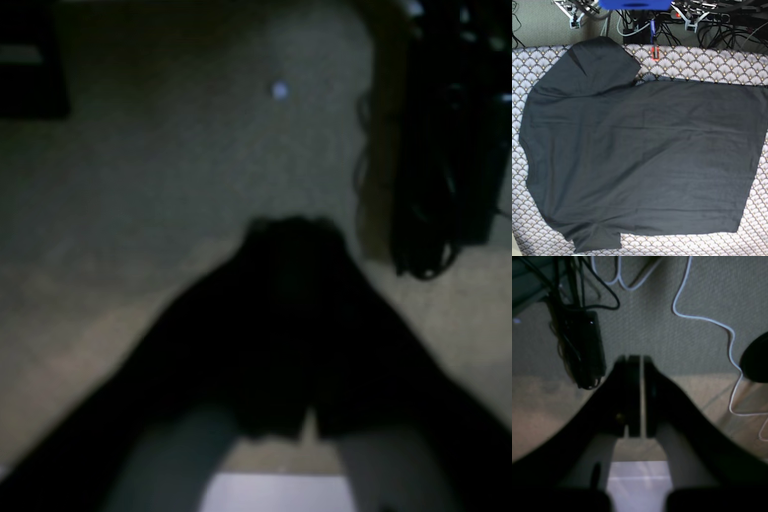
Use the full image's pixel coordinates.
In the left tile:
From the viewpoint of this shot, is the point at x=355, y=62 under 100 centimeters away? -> yes
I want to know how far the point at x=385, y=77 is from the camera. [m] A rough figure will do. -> 0.64 meters
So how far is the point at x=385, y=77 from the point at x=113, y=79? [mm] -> 329 millimeters
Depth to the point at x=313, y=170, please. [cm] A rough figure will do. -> 72 centimeters
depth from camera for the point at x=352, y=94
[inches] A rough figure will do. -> 26 inches
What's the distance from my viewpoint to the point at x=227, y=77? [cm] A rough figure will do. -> 66 centimeters
